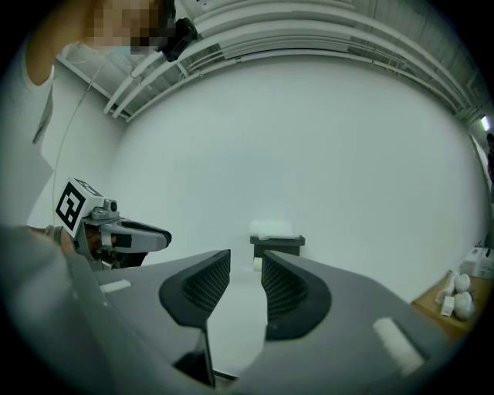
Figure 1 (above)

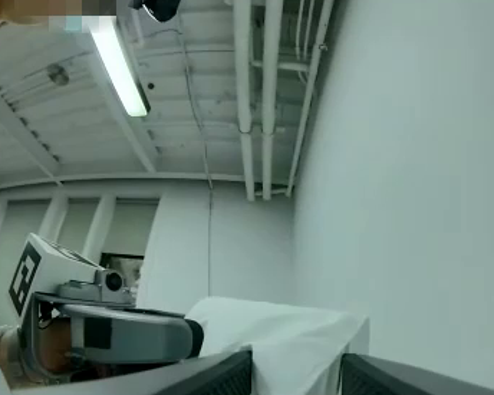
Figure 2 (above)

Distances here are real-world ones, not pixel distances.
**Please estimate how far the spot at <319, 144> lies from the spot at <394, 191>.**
Roughly 37.1 in

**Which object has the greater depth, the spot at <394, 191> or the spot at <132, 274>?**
The spot at <132, 274>

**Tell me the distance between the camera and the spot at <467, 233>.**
Roughly 7.1 in

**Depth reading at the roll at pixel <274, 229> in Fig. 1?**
Roughly 13.4 in

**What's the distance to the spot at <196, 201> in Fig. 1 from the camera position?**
Roughly 20.9 in

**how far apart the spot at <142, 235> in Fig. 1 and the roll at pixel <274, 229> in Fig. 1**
Roughly 12.4 in

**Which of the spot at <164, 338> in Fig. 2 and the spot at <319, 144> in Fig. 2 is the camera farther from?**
The spot at <319, 144> in Fig. 2

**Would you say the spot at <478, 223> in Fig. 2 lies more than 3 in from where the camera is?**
Yes

